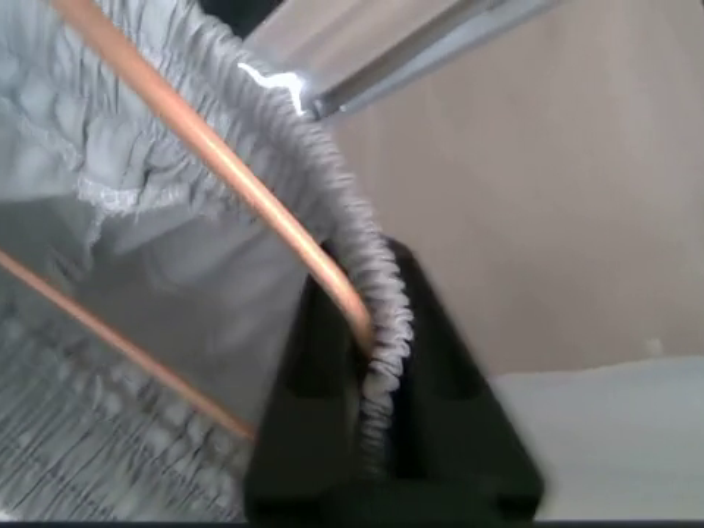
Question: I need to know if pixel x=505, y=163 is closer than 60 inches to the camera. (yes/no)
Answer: Yes.

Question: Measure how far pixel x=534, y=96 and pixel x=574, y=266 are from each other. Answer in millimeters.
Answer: 385

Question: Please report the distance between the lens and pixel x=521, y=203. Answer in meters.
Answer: 1.104

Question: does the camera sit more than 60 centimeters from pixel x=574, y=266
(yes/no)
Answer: Yes.

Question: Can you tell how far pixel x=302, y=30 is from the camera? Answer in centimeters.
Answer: 130.8

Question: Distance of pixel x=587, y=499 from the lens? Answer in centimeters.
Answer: 111.2

